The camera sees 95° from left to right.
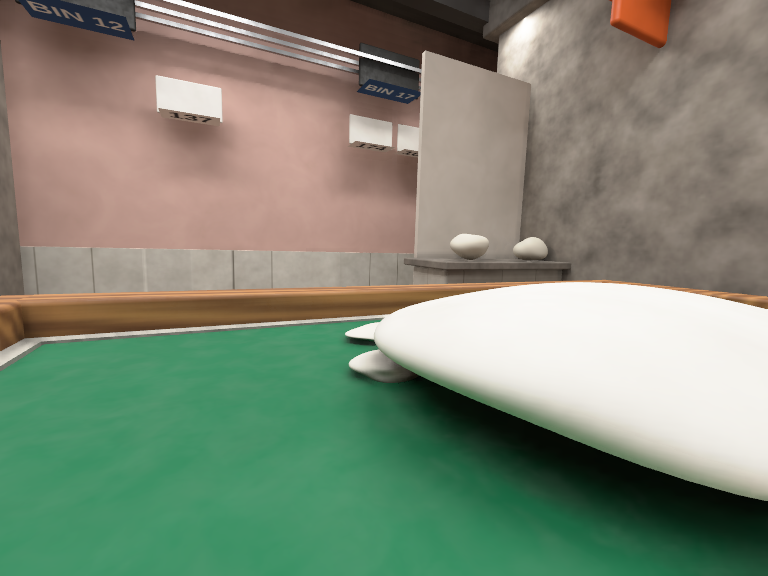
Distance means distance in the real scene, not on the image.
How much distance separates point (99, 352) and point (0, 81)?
9.391 feet

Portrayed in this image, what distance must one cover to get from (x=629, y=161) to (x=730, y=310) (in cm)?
227.4

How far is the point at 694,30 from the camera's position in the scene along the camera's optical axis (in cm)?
187.9

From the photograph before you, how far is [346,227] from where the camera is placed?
3.575 m

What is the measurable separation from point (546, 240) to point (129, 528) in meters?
2.942

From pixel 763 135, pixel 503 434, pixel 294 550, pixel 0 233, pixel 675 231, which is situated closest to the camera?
pixel 294 550

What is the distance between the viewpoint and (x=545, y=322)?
0.303 metres

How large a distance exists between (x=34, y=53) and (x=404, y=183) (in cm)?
300.2

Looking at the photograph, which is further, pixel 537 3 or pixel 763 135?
pixel 537 3

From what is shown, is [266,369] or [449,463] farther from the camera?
[266,369]

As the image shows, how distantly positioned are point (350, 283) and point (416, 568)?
3362 millimetres

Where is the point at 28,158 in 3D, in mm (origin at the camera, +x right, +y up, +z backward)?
(-2504, 912, -2491)

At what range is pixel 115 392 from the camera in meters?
0.398

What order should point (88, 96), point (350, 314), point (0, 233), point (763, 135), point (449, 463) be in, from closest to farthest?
point (449, 463), point (350, 314), point (763, 135), point (0, 233), point (88, 96)

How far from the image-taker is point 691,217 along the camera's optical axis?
191.3 centimetres

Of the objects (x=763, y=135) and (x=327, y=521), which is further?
(x=763, y=135)

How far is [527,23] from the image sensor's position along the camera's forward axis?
2849 mm

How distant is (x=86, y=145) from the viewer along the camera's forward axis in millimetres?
2619

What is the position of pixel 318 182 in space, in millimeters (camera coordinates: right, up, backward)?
(-629, 1013, -3397)

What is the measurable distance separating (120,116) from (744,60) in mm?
3871

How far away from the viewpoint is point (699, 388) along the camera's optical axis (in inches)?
9.02

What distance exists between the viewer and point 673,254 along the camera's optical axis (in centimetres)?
199.1

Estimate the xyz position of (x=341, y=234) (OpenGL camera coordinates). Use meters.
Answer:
(-0.428, 0.539, -3.561)
